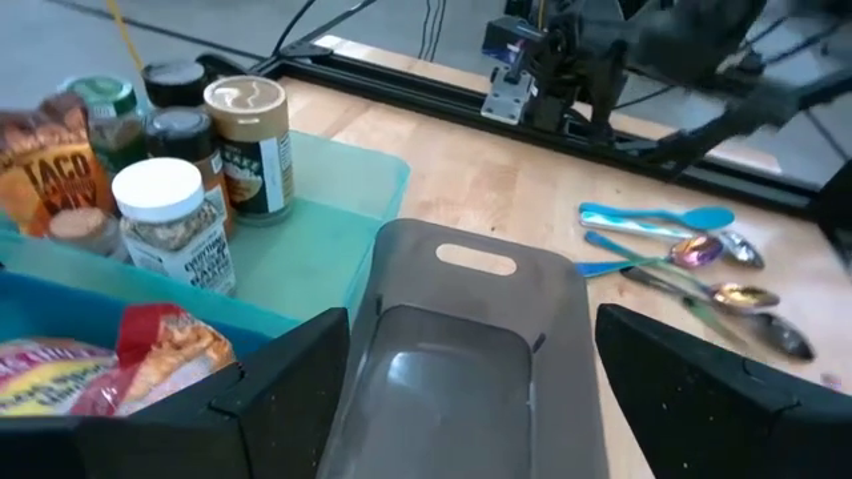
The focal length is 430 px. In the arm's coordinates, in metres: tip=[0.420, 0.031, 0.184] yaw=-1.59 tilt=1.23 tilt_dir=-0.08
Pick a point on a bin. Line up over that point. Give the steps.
Bin: at (453, 373)
Spot straight below the gripper: below the image
Gap right in the image ≈ 0.037 m
Gap up in the image ≈ 0.105 m
Image right, in the arm's axes = (cos(yaw), sin(yaw)) = (cos(-1.59), sin(-1.59)) = (-0.019, -1.000)
Image up, in the arm's axes = (-sin(yaw), cos(yaw)) = (1.000, -0.019)
Move = gap right * image right + gap up * image up = 0.037 * (-0.019, -1.000) + 0.105 * (1.000, -0.019) = (0.104, -0.039) m
Goal = tip + move = (0.420, 0.031) + (0.104, -0.039) = (0.524, -0.008) m
Distance to move = sqrt(0.104^2 + (-0.039)^2) = 0.111 m
Lined up before the move (within 0.02 m)? 0.111 >= 0.02, so no
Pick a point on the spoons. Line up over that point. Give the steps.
Spoons: at (679, 260)
Spot straight below the gripper: below the image
Gap right in the image ≈ 0.271 m
Gap up in the image ≈ 0.250 m
Image right, in the arm's axes = (cos(yaw), sin(yaw)) = (cos(-1.59), sin(-1.59)) = (-0.019, -1.000)
Image up, in the arm's axes = (-sin(yaw), cos(yaw)) = (1.000, -0.019)
Move = gap right * image right + gap up * image up = 0.271 * (-0.019, -1.000) + 0.250 * (1.000, -0.019) = (0.245, -0.276) m
Goal = tip + move = (0.420, 0.031) + (0.245, -0.276) = (0.665, -0.245) m
Distance to move = sqrt(0.245^2 + (-0.276)^2) = 0.369 m
Lined up before the move (within 0.02 m)? 0.369 >= 0.02, so no
